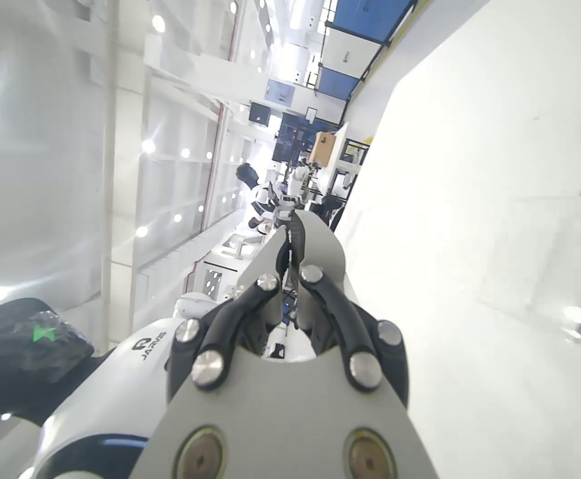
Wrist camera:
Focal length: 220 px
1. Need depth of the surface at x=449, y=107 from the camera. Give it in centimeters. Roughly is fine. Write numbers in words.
thirty-six centimetres
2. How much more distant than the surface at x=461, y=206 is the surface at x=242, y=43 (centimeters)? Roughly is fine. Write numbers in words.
four hundred seventy-four centimetres
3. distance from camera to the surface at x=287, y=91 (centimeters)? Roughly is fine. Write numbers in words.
four hundred forty-eight centimetres
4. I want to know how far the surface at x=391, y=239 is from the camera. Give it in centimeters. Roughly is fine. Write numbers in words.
forty-two centimetres
